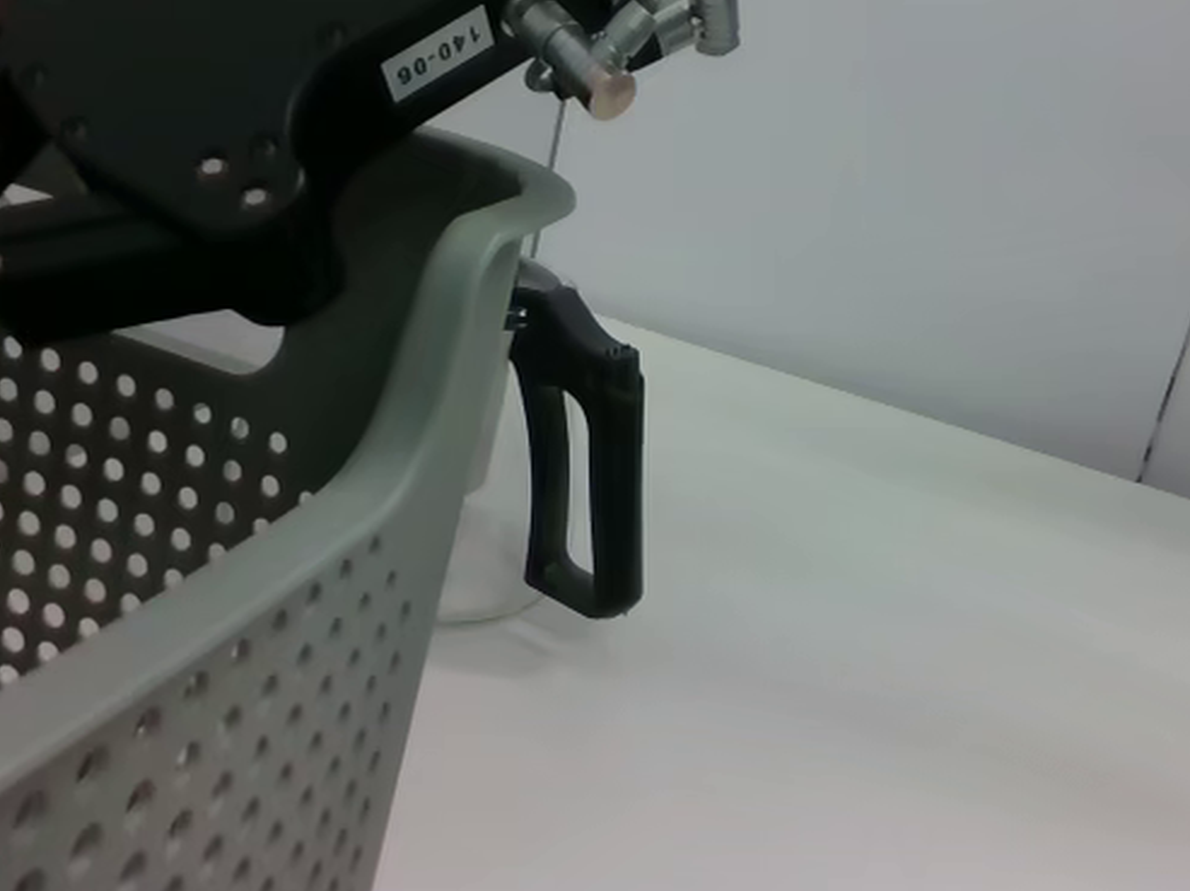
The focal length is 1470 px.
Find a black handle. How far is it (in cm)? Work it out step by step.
Pixel: (563, 351)
Endpoints: (572, 289), (594, 617)
Size in the image = sqrt((594 - 572)^2 + (617 - 289)^2) = 329 px
Actual size: about 10.8 cm
Distance = focal length * actual size / size in the image = 1470 * 10.8 / 329 = 48.3 cm
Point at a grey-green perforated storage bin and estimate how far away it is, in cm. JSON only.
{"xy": [172, 558], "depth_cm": 33.1}
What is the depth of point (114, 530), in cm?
33.5
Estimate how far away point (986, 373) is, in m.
0.857
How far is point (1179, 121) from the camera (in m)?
0.796
